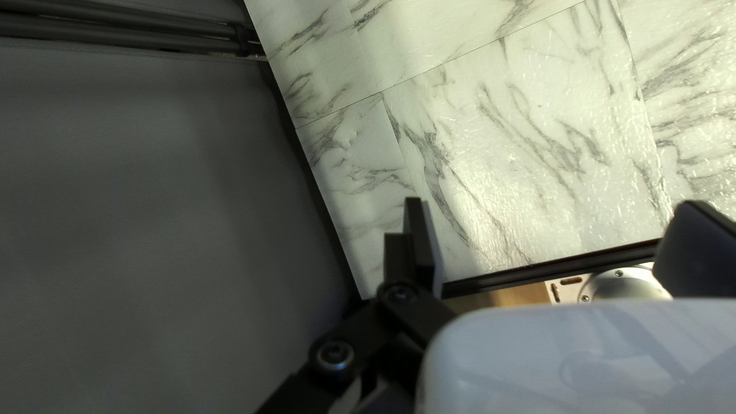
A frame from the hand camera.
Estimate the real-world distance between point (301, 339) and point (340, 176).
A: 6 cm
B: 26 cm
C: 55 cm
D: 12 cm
B
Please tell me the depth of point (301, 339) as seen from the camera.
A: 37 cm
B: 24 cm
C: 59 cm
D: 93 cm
C
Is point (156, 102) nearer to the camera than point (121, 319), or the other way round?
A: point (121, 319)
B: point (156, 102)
A
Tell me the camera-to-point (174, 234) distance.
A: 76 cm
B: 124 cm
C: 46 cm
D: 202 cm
C
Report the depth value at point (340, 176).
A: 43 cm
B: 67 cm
B
